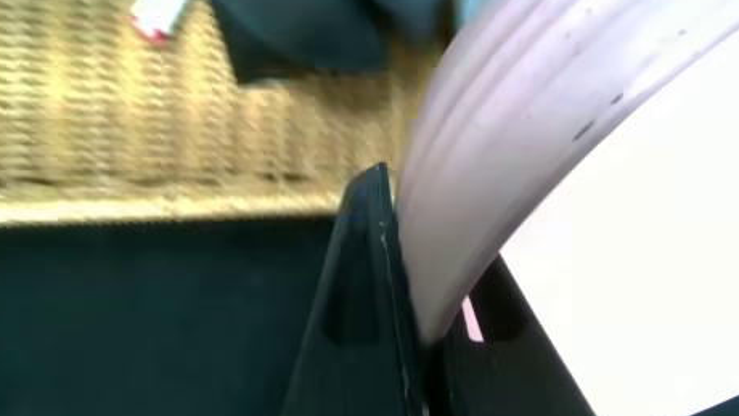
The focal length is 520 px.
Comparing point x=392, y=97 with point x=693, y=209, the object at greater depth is point x=392, y=97.
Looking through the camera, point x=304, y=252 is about 26.4 cm away.
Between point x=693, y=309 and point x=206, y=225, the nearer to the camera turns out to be point x=693, y=309.
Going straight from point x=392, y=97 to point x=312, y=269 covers 9.7 cm.
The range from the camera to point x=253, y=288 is 25.7 cm.
